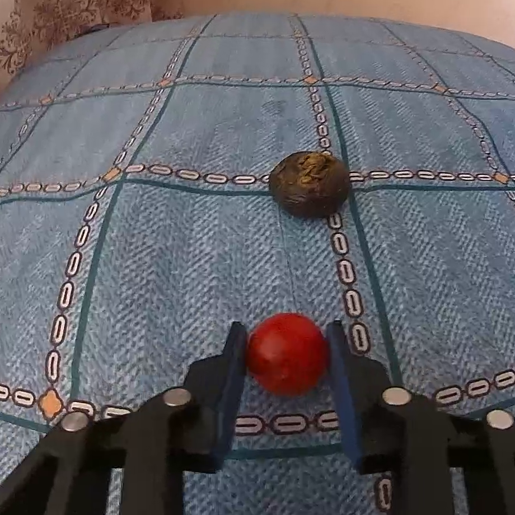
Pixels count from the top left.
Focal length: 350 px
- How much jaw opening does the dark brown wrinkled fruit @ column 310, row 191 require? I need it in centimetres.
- Around 4.1 centimetres
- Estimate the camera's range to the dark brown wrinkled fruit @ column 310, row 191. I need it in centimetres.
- Around 16.2 centimetres
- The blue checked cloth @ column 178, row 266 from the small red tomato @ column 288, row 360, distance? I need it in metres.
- Around 0.070 metres
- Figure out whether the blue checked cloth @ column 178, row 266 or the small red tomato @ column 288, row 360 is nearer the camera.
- The small red tomato
